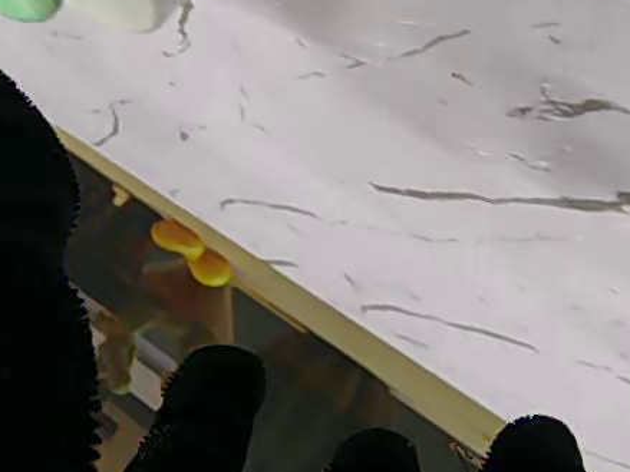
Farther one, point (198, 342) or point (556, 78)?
Point (198, 342).

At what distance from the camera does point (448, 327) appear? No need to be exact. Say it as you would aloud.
Thirty-two centimetres.

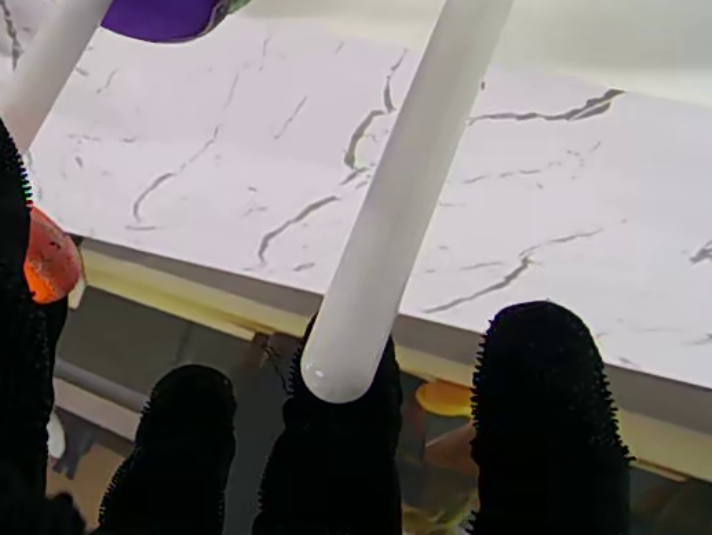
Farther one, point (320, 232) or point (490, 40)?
Point (320, 232).

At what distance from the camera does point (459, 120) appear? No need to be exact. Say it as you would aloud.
Twelve centimetres.

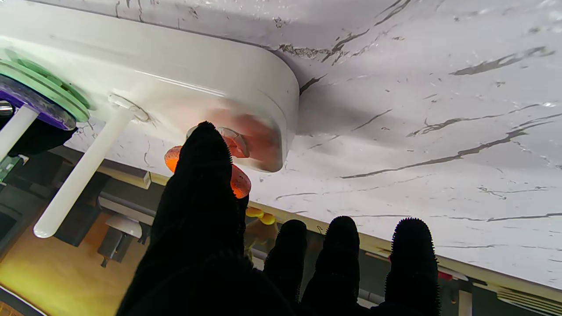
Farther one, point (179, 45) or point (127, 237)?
Point (127, 237).

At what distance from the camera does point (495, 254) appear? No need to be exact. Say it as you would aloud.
Twenty-three centimetres.

